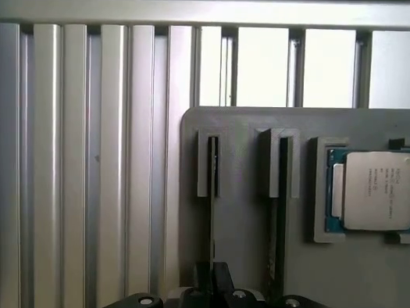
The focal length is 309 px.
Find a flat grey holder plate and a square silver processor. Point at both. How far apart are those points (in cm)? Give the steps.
Flat grey holder plate: pixel (240, 228), depth ~ 17.7 cm
Square silver processor: pixel (376, 190), depth ~ 16.1 cm
Offset in the image plane ~ 7.3 cm
Depth offset = 17.7 - 16.1 = 1.6 cm
Straight-line distance = sqrt(offset in the image plane**2 + depth offset**2) = sqrt(7.3**2 + 1.6**2) = 7.5 cm
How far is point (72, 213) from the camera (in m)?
0.186
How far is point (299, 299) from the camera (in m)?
0.105
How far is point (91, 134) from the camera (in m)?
0.186
